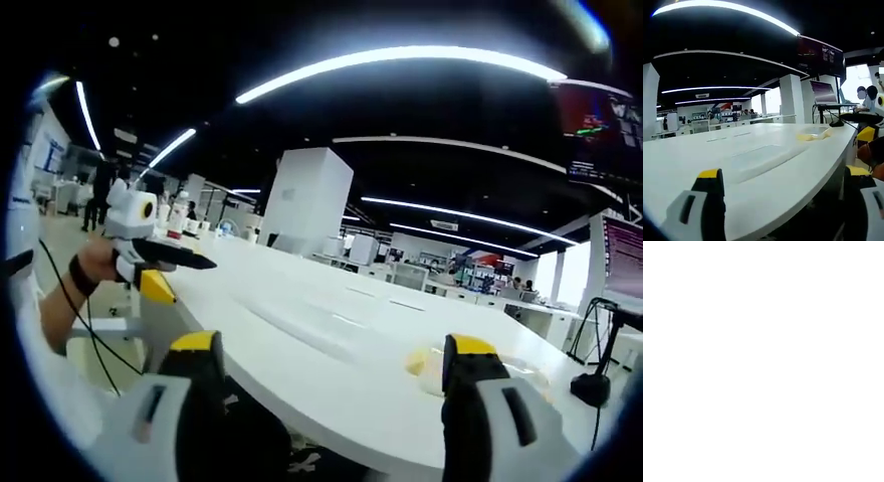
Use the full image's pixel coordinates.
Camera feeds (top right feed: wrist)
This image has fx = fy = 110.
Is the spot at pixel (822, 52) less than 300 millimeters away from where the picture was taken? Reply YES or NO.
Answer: NO
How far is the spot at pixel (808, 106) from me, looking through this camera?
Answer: About 469.6 centimeters
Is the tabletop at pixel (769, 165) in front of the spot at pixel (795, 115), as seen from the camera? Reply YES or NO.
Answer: YES
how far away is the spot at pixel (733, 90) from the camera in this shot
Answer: About 556.2 centimeters
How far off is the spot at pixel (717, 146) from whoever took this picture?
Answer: About 42.6 centimeters
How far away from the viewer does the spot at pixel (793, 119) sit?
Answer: About 437.1 centimeters
